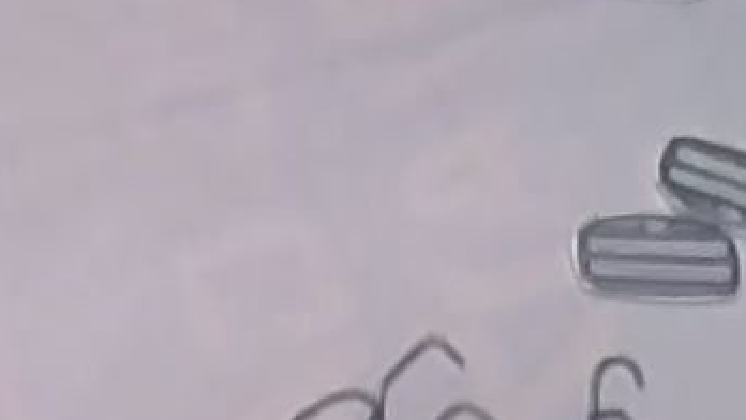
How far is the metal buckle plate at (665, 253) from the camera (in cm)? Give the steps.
Edges: (573, 257), (739, 257)
Actual size ≈ 4.8 cm
Size in the image = 739 − 573 = 166 px
Focal length ≈ 1470 px
Distance from the camera = focal length × actual size / size in the image = 1470 × 4.8 / 166 = 42.5 cm
